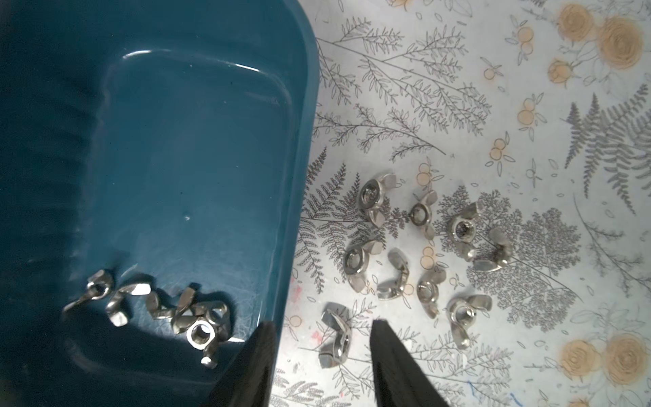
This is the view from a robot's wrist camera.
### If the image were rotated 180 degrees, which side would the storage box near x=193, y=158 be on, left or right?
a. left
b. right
b. right

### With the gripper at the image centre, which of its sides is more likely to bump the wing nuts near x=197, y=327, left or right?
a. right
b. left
b. left

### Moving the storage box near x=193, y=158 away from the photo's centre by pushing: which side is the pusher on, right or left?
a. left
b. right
b. right

